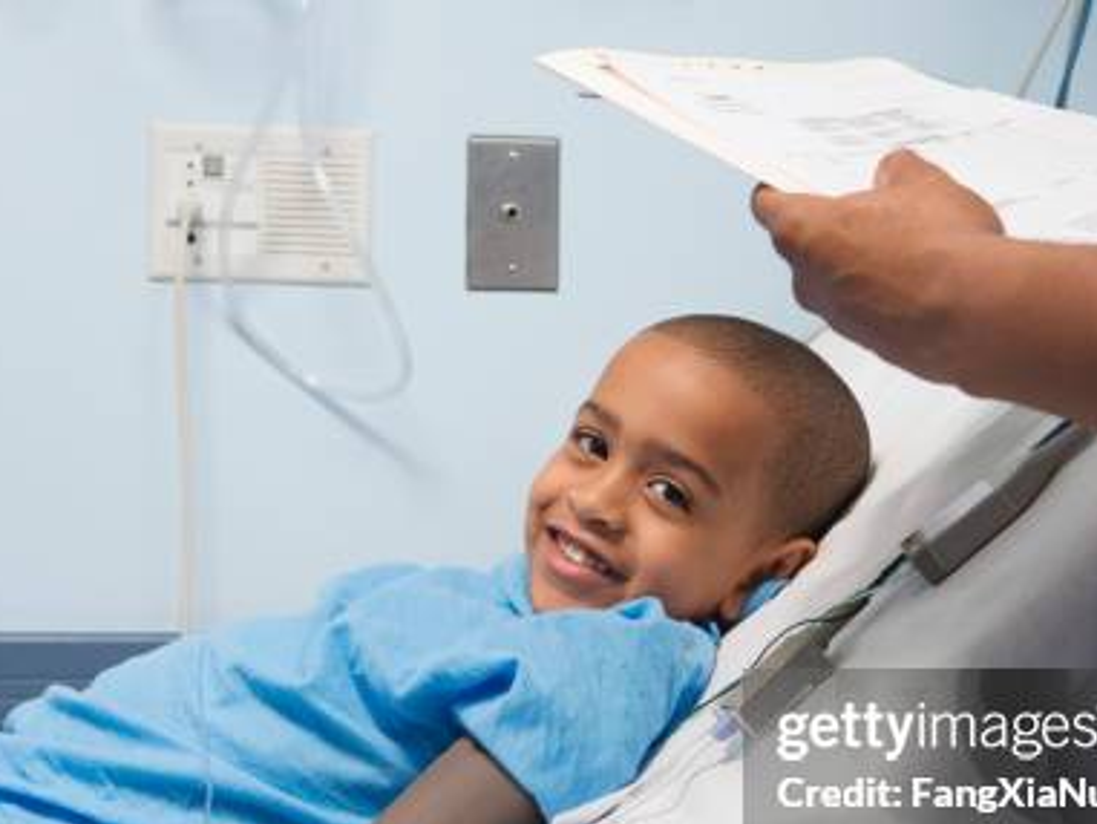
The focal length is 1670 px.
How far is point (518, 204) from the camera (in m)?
1.637
